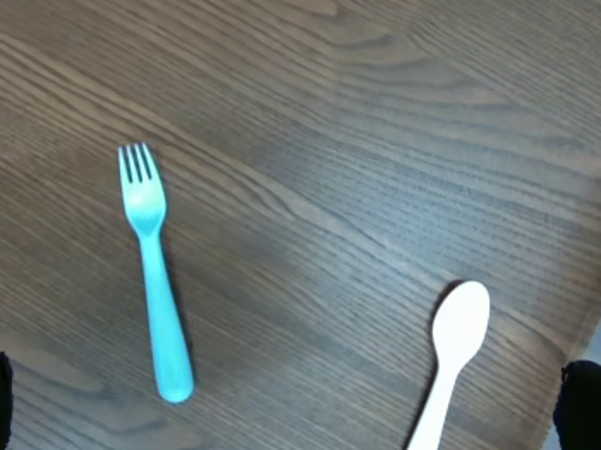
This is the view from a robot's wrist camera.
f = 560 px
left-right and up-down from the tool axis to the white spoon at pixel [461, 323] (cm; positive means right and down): 10.8, 16.0
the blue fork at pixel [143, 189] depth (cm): 34.4
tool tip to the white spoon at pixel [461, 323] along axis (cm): 20.2
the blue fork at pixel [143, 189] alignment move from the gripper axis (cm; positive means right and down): -8.9, 8.4
